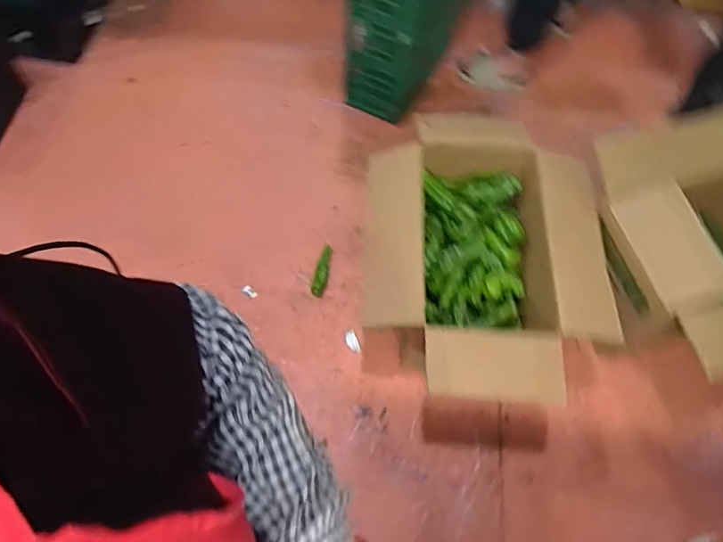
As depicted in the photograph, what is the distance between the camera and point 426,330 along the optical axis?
3.759 ft

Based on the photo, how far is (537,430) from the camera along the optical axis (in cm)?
140.6

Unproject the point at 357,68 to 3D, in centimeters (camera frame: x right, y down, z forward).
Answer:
(-2.1, -80.5, 210.5)

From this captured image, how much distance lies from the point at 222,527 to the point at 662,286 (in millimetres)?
1335

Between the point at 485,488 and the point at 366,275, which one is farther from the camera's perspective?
the point at 366,275

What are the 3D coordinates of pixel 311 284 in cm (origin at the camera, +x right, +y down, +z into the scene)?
(-15.8, 4.3, 165.3)

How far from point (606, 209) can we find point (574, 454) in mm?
662

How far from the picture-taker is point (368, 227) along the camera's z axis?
187.5cm

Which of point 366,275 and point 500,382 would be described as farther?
point 366,275

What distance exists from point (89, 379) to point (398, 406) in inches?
47.58

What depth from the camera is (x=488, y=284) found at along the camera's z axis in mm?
1459

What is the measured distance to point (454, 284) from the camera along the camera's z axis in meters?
1.44

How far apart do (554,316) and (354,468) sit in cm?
64.8

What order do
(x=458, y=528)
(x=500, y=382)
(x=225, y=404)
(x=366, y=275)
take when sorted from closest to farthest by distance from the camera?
(x=225, y=404) → (x=500, y=382) → (x=458, y=528) → (x=366, y=275)

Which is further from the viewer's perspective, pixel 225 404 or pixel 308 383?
pixel 308 383

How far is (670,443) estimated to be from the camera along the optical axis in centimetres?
146.8

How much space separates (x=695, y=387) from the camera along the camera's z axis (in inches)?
61.20

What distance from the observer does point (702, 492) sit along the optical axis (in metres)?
1.40

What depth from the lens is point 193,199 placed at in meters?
2.07

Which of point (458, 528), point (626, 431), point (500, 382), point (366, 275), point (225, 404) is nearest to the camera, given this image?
point (225, 404)

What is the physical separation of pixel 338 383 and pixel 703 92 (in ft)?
6.44

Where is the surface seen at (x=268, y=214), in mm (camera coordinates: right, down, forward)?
(-354, -215, 1987)

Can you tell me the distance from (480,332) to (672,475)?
70.6cm
